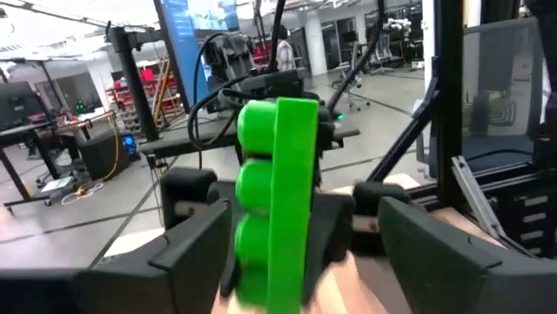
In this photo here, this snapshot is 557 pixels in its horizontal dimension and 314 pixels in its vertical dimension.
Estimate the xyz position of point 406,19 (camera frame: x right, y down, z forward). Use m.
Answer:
(2.443, -2.714, 5.432)

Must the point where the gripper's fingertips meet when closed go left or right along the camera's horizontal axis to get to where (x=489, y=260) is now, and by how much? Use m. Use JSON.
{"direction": "right", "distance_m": 0.035}

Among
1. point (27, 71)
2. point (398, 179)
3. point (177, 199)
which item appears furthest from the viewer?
point (27, 71)

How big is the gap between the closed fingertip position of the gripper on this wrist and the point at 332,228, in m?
0.080

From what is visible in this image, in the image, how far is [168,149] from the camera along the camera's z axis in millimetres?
1015

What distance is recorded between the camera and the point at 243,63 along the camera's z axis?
1.370ft

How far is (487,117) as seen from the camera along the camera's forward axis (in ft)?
5.173

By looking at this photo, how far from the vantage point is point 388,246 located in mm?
98

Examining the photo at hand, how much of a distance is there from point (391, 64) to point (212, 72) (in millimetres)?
6162

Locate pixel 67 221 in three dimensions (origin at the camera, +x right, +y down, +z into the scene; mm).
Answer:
(-2315, 665, 3019)

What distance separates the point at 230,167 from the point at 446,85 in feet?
10.299

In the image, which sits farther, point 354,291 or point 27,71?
point 27,71

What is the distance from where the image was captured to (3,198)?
380.1cm

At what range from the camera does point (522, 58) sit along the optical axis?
1.415 metres

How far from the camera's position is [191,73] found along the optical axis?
86.9 centimetres

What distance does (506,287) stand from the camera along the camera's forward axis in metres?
0.053

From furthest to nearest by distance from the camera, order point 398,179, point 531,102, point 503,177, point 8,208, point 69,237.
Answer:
point 8,208 > point 69,237 > point 531,102 > point 398,179 > point 503,177

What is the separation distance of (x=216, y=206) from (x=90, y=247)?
116.79 inches

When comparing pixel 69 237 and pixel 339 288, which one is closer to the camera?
pixel 339 288

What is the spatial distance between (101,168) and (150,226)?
2057 millimetres

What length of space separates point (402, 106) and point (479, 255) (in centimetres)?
461.4

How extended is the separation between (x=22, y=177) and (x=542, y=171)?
581.5 cm

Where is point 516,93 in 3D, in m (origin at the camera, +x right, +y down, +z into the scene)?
(1.260, -0.351, 1.492)

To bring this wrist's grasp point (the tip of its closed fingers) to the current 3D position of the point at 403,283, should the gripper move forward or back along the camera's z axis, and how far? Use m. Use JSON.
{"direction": "back", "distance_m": 0.021}

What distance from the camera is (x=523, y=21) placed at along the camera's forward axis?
135.0 centimetres

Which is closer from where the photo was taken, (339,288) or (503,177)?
(339,288)

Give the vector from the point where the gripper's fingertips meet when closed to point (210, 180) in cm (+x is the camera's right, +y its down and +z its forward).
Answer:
(-6.5, -0.3, 10.7)
